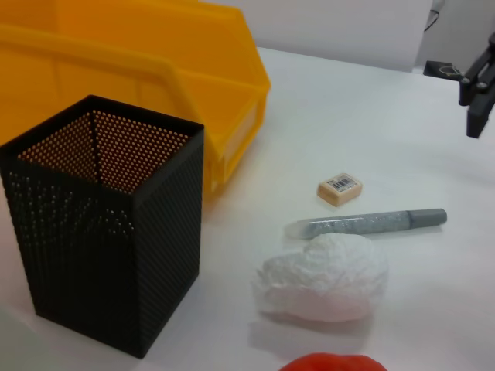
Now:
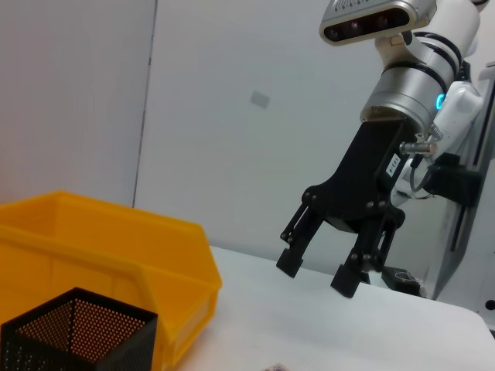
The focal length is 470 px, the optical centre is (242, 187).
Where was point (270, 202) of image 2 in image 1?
out of view
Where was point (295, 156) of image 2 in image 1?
out of view
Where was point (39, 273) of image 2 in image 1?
[45, 81]
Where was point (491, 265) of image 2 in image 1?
out of view
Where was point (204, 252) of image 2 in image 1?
[247, 46]
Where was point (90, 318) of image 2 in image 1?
[117, 134]
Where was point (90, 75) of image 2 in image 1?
out of view
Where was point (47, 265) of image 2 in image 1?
[52, 70]
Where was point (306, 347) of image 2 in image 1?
[371, 153]
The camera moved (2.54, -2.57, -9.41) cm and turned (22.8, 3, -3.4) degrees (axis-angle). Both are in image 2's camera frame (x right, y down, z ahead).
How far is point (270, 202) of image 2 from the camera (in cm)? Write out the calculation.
Match in image 1: out of view, so can't triangulate
Depth ≈ 79.6 cm
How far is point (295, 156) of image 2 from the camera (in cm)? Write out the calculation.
Match in image 1: out of view, so can't triangulate
Depth ≈ 77.5 cm
